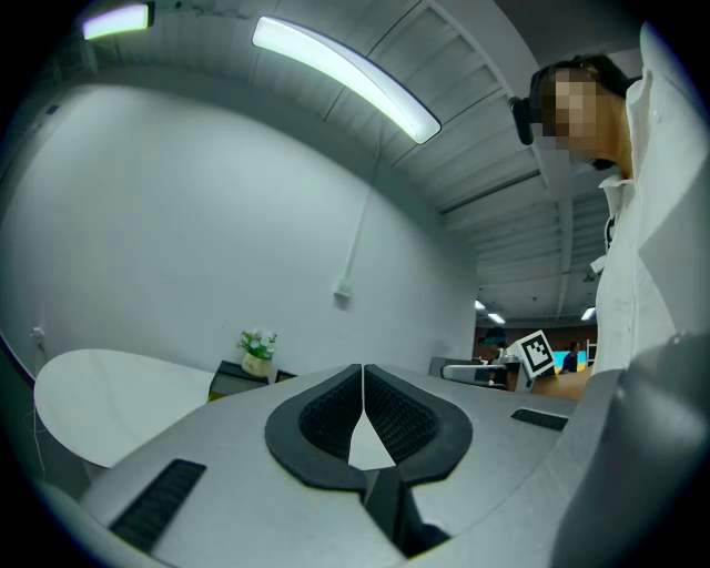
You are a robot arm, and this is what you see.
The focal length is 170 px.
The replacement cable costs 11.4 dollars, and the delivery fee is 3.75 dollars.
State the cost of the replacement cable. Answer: The replacement cable costs 11.4 dollars.
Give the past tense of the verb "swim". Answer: Swam
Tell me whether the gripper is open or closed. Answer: The gripper looks closed, with its two finger tips meeting.
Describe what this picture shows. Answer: A fisheye view over a black two-fingered gripper shows a room with a pale wall, a white tabletop, a small potted plant with flowers, and a person in a white shirt on the right.
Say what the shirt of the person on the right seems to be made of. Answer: It seems to be made of woven fabric, such as cotton.
For this image, determine the depth of the box located at x=239, y=381. Give it in centimeters. Format: JSON Answer: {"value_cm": 49.8}
So how far away from us is pixel x=365, y=254 in this picture? Give it in centimeters. Format: JSON Answer: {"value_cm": 108.2}
